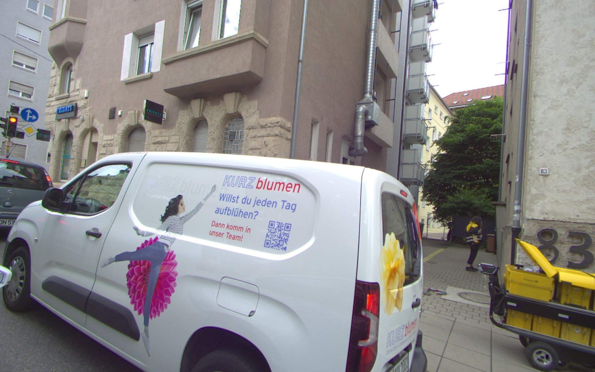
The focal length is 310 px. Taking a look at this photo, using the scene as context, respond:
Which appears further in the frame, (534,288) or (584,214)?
(584,214)

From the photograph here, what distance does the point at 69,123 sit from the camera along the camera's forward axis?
552 inches

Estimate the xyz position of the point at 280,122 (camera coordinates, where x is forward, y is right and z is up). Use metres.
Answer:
(7.59, -0.44, 1.71)

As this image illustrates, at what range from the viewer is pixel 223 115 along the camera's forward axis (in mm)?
8796

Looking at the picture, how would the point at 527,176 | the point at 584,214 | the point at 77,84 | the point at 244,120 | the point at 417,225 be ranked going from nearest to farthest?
the point at 417,225 → the point at 584,214 → the point at 527,176 → the point at 244,120 → the point at 77,84

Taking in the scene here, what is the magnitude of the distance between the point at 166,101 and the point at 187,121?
55.9 inches

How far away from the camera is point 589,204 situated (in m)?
4.49

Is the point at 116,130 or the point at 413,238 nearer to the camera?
the point at 413,238

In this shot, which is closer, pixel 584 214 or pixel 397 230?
pixel 397 230

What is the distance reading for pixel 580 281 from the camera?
11.7 ft

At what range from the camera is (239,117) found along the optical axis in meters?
8.69

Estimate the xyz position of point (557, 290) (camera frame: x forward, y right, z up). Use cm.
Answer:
(375, 318, -114)

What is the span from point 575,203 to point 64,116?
59.6 ft

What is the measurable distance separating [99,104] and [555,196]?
15.0 m

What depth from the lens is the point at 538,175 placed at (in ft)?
15.8

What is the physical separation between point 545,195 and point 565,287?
1643mm

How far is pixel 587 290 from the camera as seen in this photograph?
3.55 m

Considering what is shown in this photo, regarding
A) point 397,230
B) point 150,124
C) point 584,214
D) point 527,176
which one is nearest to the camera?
point 397,230

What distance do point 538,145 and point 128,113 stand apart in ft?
39.9

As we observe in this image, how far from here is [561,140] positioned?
473 cm

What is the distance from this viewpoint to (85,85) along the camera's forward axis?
13.5 meters

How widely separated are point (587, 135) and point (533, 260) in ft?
6.72

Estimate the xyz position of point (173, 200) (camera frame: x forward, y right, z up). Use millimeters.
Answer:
(2263, -926, -42)
